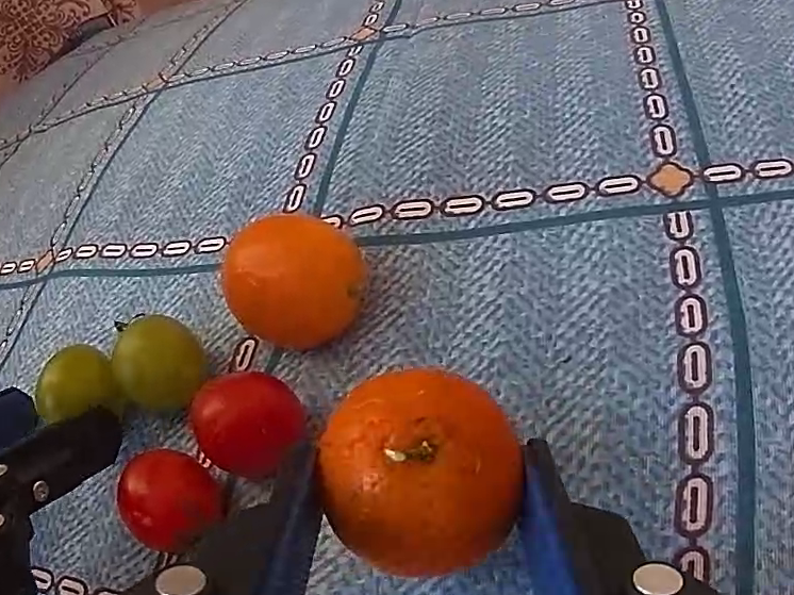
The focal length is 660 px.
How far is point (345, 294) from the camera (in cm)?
17.0
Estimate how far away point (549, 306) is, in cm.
16.6
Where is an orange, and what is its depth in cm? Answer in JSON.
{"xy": [417, 450], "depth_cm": 10.4}
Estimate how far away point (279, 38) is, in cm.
32.8
